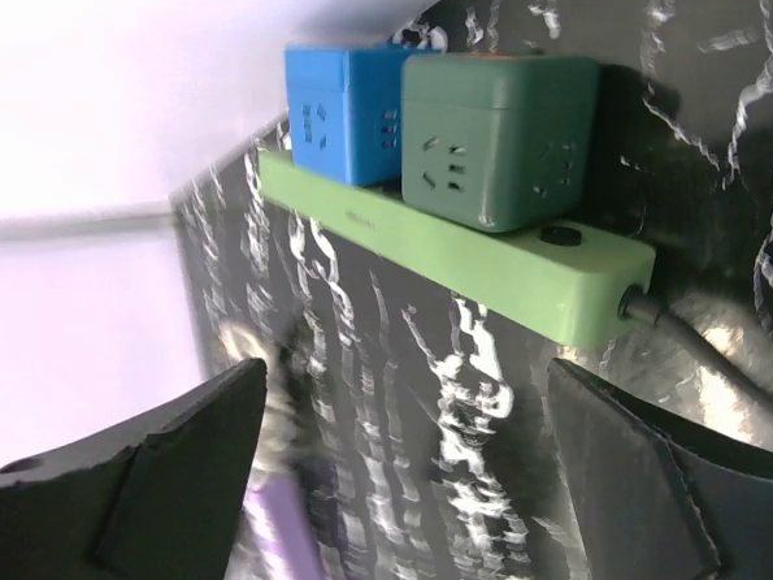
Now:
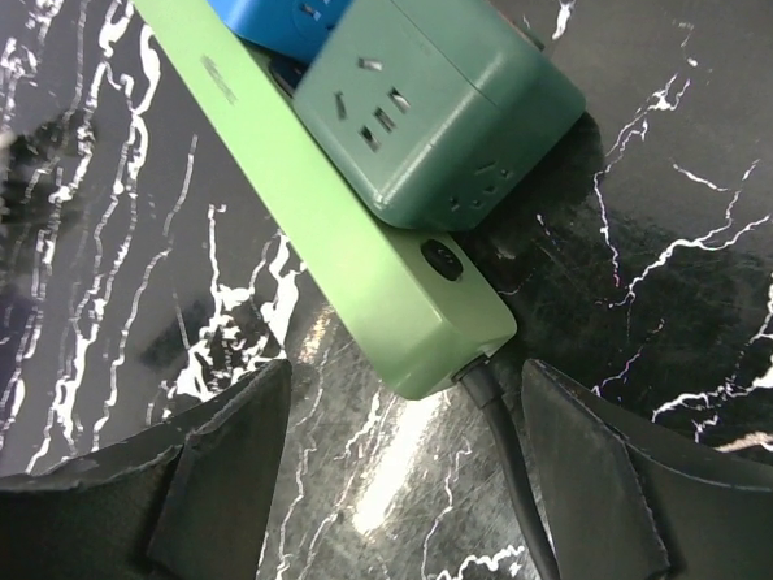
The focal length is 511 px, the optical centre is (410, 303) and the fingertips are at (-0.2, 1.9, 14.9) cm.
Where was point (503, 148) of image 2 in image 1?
[548, 132]
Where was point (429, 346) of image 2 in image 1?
[580, 298]
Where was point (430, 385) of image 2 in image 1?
[602, 328]
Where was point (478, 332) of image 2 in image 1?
[614, 269]
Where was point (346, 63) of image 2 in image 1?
[417, 153]
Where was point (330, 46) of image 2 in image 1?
[404, 151]
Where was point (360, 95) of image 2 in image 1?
[436, 165]
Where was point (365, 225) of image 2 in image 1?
[490, 244]
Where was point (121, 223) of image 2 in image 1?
[358, 363]
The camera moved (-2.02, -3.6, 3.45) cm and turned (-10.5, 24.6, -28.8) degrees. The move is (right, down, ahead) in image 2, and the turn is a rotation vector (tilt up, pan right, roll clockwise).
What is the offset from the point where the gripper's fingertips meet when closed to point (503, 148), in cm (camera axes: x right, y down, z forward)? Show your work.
In image 1: (548, 132)
Lens distortion: small
With the camera's turn undone = (548, 132) rotated by (10.5, -24.6, 28.8) degrees = (425, 73)
Parallax in x = 425 - 503 = -78 px
Pixels from centre = 425 - 410 = 15 px
Depth = (focal length * move right - pixels from centre * move ahead) / parallax = (511 * (-2.02) - 15 * 3.45) / (-78) = (-1032.22 - 51.75) / (-78) = -1083.97 / (-78) = 13.9 cm
Right of the camera = (x - centre x) * depth / focal length = (503 - 410) * 13.9 / 511 = 2.5 cm
Down from the camera = (y - centre y) * depth / focal length = (148 - 303) * 13.9 / 511 = -4.2 cm
From the fingertips = (right, down, depth) - fingertips = (2.5, -4.2, 13.9) - (-0.2, 1.9, 14.9) = (2.7, -6.1, -1.0) cm
Would the fingertips close on that exact spot? no
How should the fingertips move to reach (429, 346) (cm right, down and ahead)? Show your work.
In image 1: (580, 298)
Lens distortion: small
With the camera's turn undone = (580, 298) rotated by (10.5, -24.6, 28.8) degrees = (369, 235)
Parallax in y = 235 - 346 = -111 px
Pixels from centre = 235 - 303 = -68 px
Depth = (focal length * move down - pixels from centre * move ahead) / parallax = (511 * (-3.6) - (-68) * 3.45) / (-111) = (-1839.6 - (-234.6)) / (-111) = -1605 / (-111) = 14.5 cm
Right of the camera = (x - centre x) * depth / focal length = (429 - 410) * 14.5 / 511 = 0.5 cm
Down from the camera = (y - centre y) * depth / focal length = (346 - 303) * 14.5 / 511 = 1.2 cm
From the fingertips = (right, down, depth) - fingertips = (0.5, 1.2, 14.5) - (-0.2, 1.9, 14.9) = (0.7, -0.7, -0.4) cm
Would the fingertips close on that exact spot? yes
